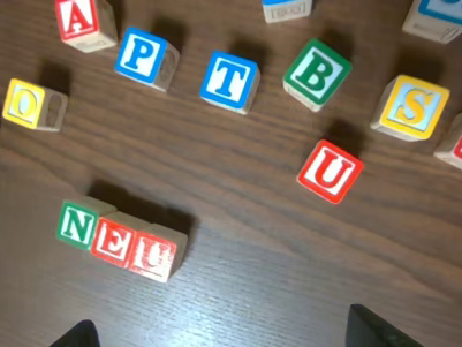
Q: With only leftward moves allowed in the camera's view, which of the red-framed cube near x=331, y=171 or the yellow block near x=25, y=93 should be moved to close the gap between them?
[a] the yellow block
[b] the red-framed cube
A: b
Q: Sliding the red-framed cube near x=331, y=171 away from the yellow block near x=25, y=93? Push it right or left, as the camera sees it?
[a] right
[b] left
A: a
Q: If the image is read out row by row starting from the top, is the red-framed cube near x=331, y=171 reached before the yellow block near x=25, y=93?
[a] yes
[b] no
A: b
